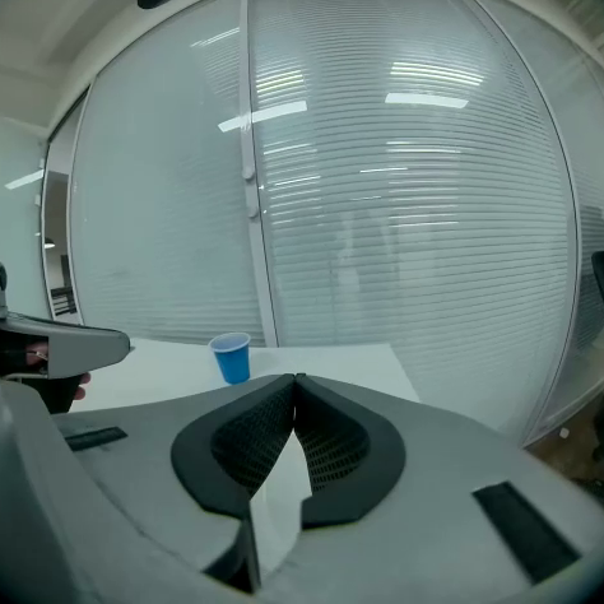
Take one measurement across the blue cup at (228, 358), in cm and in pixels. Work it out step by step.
Real size: about 5.5 cm
Opposite edges: (215, 358), (249, 358)
Size in the image = 249 - 215 = 34 px
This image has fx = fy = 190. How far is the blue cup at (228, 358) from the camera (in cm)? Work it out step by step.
Distance = focal length * real size / size in the image = 190 * 5.5 / 34 = 30.7 cm
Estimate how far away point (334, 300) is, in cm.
47.2
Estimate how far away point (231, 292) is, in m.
0.51
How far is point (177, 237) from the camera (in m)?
0.52
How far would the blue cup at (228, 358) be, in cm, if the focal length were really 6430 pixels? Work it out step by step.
Distance = focal length * real size / size in the image = 6430 * 5.5 / 34 = 1040.1 cm
